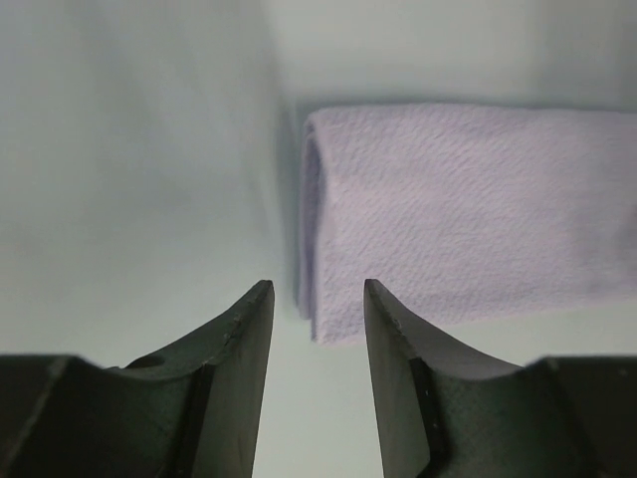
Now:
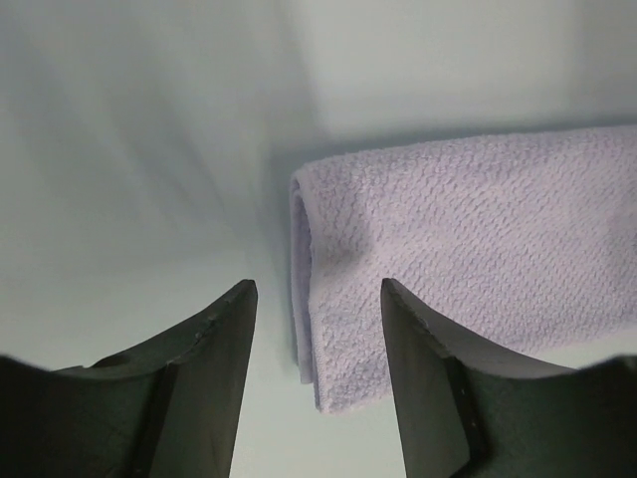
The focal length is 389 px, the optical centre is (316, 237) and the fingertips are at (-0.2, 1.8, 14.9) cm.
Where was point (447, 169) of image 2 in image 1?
[438, 124]
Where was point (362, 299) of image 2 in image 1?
[362, 243]
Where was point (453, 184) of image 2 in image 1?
[442, 138]
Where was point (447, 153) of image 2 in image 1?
[438, 111]
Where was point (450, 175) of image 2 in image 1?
[440, 130]
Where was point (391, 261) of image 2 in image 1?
[387, 206]
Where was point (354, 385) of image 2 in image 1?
[347, 321]
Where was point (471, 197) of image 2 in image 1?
[457, 154]
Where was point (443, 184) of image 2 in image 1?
[434, 137]
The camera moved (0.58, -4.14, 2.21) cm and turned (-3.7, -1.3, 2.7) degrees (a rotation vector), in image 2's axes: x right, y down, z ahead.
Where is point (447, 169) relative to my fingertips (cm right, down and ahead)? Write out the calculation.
Match in image 1: (438, 124)
Lens distortion: small
With the camera's turn undone = (438, 124) rotated by (3.7, 1.3, -2.7) degrees = (444, 89)
Parallax in y = 89 − 169 = -80 px
Pixels from centre = 89 − 237 = -148 px
Depth = (focal length × move down − pixels from centre × move ahead) ÷ parallax = (389 × (-4.14) − (-148) × 2.21) ÷ (-80) = (-1610.46 − (-327.08)) ÷ (-80) = -1283.38 ÷ (-80) = 16.0 cm
Right of the camera = (x − centre x) × depth ÷ focal length = (447 − 316) × 16.0 ÷ 389 = 5.4 cm
Down from the camera = (y − centre y) × depth ÷ focal length = (169 − 237) × 16.0 ÷ 389 = -2.8 cm
From the fingertips = (right, down, depth) − fingertips = (5.4, -2.8, 16.0) − (-0.2, 1.8, 14.9) = (5.6, -4.6, 1.1) cm
Between the fingers? no
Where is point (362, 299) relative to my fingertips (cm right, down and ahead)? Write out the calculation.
Match in image 1: (362, 243)
Lens distortion: small
With the camera's turn undone = (362, 243) rotated by (3.7, 1.3, -2.7) degrees = (371, 215)
Parallax in y = 215 − 299 = -84 px
Pixels from centre = 215 − 237 = -22 px
Depth = (focal length × move down − pixels from centre × move ahead) ÷ parallax = (389 × (-4.14) − (-22) × 2.21) ÷ (-84) = (-1610.46 − (-48.62)) ÷ (-84) = -1561.84 ÷ (-84) = 18.6 cm
Right of the camera = (x − centre x) × depth ÷ focal length = (362 − 316) × 18.6 ÷ 389 = 2.2 cm
Down from the camera = (y − centre y) × depth ÷ focal length = (299 − 237) × 18.6 ÷ 389 = 3.0 cm
From the fingertips = (right, down, depth) − fingertips = (2.2, 3.0, 18.6) − (-0.2, 1.8, 14.9) = (2.4, 1.2, 3.7) cm
Between the fingers? no
